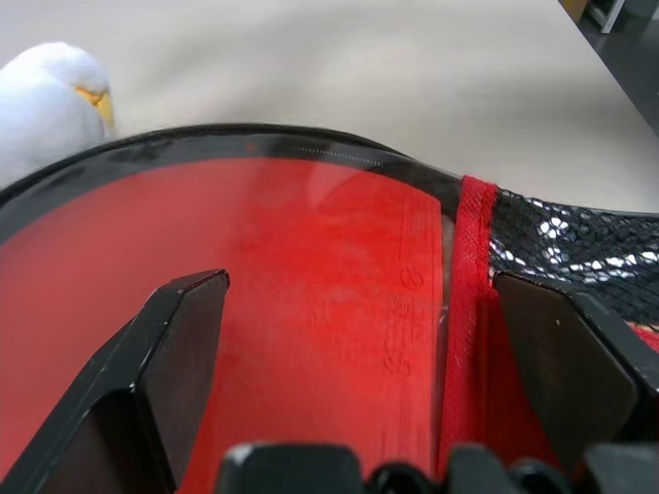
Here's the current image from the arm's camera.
Can you tell me whether pixel x=543, y=376 or pixel x=638, y=319 is closer to the camera?
Answer:
pixel x=543, y=376
Can you tell me whether pixel x=654, y=367 or pixel x=476, y=283 is closer to the camera?
Answer:
pixel x=654, y=367
Can you tell me whether pixel x=154, y=341 or pixel x=64, y=120 is closer to the camera?
Answer:
pixel x=154, y=341
Pixel x=654, y=367 to pixel x=64, y=120, how far? Report lengths in inches.
Answer:
7.9 inches
Please tell me the depth of pixel x=381, y=421 as seen from the camera. Report lengths in inches.
Answer:
3.8 inches
